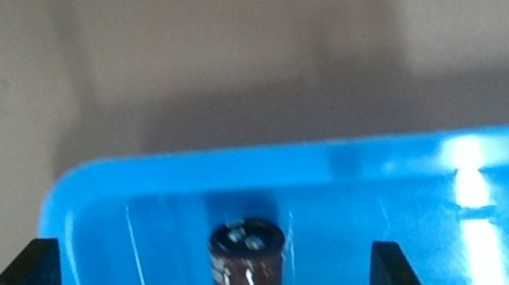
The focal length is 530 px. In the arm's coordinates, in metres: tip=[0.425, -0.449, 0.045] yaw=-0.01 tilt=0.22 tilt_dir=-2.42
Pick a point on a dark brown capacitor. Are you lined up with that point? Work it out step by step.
Dark brown capacitor: pixel (246, 247)
Spot straight below the gripper: (243, 194)
Error right in the image: about 0.004 m
Error up in the image: about -0.012 m
Image right, in the arm's axes = (cos(yaw), sin(yaw)) = (cos(-0.01), sin(-0.01)) = (1.000, -0.010)
Image up, in the arm's axes = (-sin(yaw), cos(yaw)) = (0.010, 1.000)
Move = error right * image right + error up * image up = 0.004 * (1.000, -0.010) + (-0.012) * (0.010, 1.000) = (0.004, -0.012) m
Target = tip + move = (0.425, -0.449) + (0.004, -0.012) = (0.429, -0.461) m
Length of the move = sqrt(0.004^2 + (-0.012)^2) = 0.013 m
Lined up (within 0.02 m)? 0.013 < 0.02, so yes
